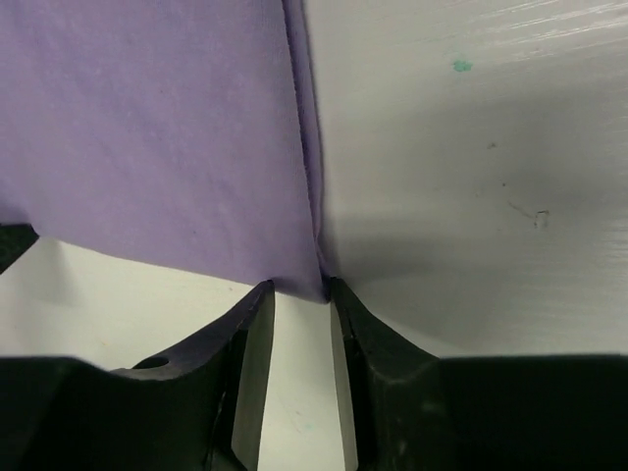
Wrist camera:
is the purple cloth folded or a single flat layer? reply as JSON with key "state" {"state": "folded"}
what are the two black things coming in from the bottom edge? Gripper fingers
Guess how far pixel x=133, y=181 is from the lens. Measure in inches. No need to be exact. around 7 inches
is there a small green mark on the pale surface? Yes, toward the upper right
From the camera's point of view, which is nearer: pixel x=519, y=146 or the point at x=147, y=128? pixel x=519, y=146
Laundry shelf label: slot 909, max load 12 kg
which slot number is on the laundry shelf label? Slot 909
